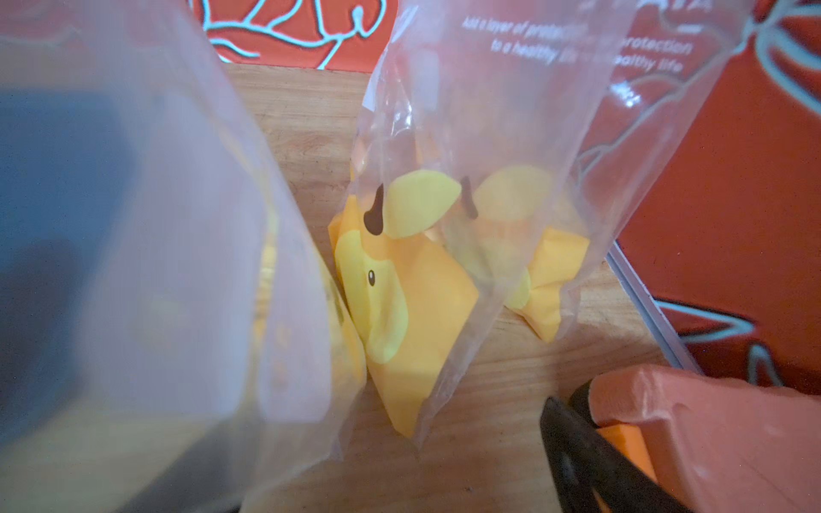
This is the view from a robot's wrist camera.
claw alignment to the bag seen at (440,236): 1.3 cm to the right; 4.7 cm up
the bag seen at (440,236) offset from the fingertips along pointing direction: 3.0 cm
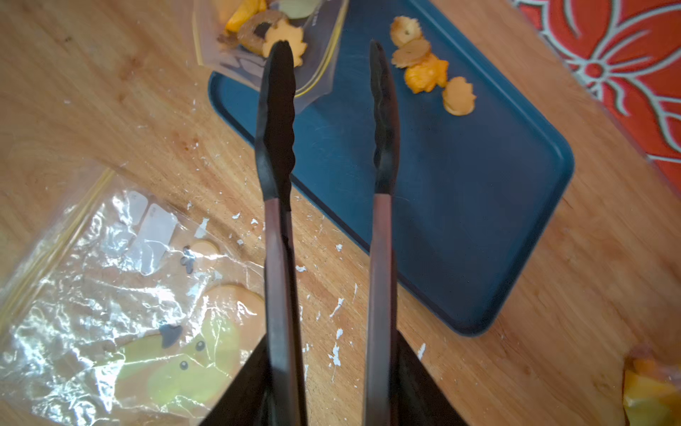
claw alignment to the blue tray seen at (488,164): 18.8 cm to the right; 0.1 cm up
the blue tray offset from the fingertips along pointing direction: 22.3 cm
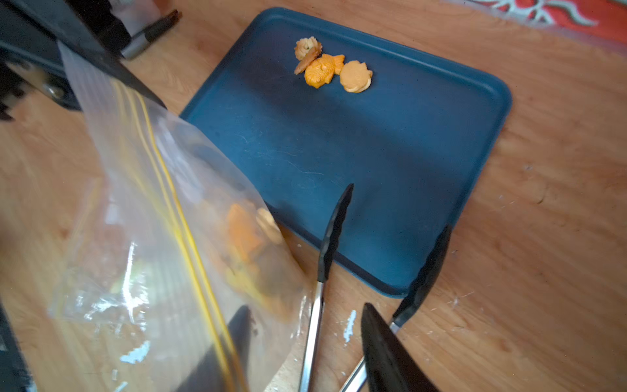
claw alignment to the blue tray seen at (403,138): 11.6 cm to the right; 2.2 cm up
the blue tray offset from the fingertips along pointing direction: 20.5 cm
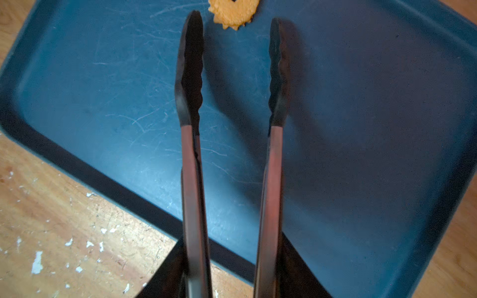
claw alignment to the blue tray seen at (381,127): 13.3 cm to the right; 3.4 cm up
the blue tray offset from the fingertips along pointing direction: 8.0 cm
